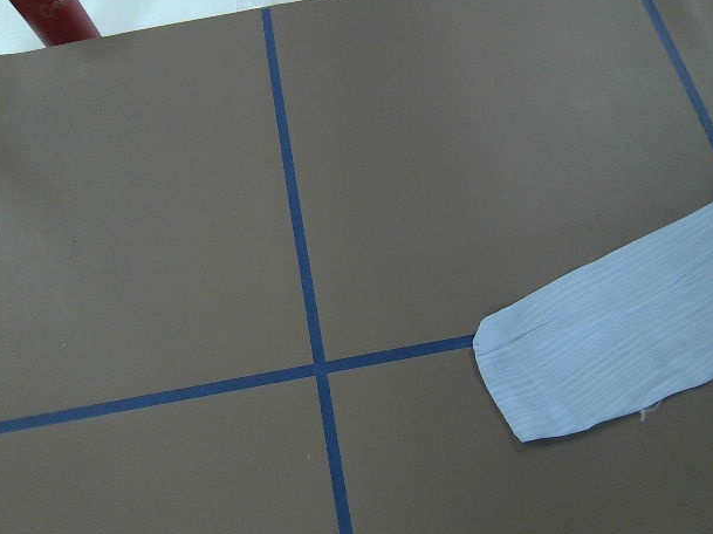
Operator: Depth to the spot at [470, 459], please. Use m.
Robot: approximately 0.432 m
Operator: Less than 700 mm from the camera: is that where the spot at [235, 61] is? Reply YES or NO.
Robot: YES
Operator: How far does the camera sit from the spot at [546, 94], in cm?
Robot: approximately 54.4 cm
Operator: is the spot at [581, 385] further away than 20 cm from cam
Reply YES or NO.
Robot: YES
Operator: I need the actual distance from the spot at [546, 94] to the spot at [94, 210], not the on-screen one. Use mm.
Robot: approximately 457 mm
